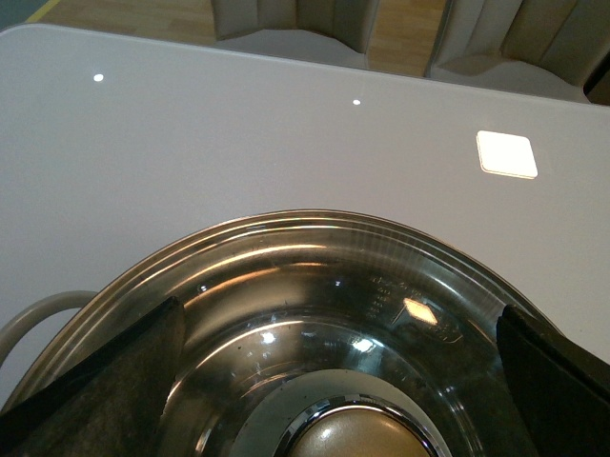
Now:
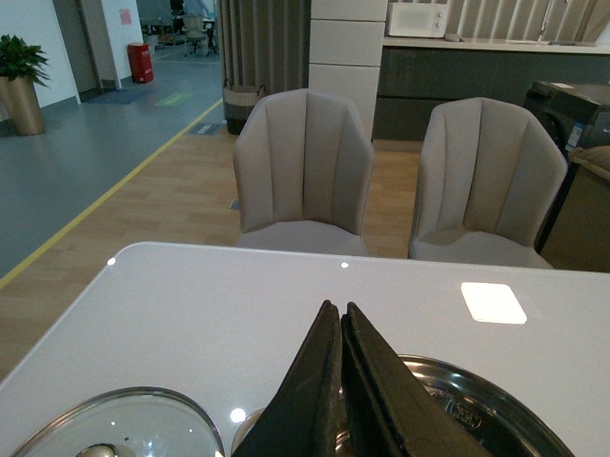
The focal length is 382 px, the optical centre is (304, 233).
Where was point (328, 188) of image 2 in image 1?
out of view
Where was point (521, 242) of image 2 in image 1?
[569, 79]
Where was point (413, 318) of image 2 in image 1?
[399, 160]
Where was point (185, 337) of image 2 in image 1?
[71, 162]
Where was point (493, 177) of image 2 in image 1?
out of view
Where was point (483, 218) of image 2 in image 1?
[529, 43]
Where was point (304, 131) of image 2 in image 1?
out of view
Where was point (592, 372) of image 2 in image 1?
out of view
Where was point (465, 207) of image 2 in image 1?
[509, 24]
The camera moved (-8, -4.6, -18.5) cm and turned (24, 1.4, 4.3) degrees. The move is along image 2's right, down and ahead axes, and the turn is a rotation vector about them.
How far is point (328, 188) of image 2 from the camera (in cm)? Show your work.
Same point in image 1: out of view, so can't triangulate
Depth by eye: about 141.1 cm
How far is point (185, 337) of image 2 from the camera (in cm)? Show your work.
Same point in image 1: (71, 162)
Lens distortion: small
With the camera's turn undone = (71, 162) rotated by (-24, -1.4, -4.3) degrees = (54, 344)
Parallax in x = 54 - 185 = -131 px
Pixels from centre = 54 - 304 = -250 px
Depth = (focal length * move right - pixels from centre * move ahead) / parallax = (382 * (-8) - (-250) * (-18.5)) / (-131) = (-3056 - 4625) / (-131) = -7681 / (-131) = 58.6 cm
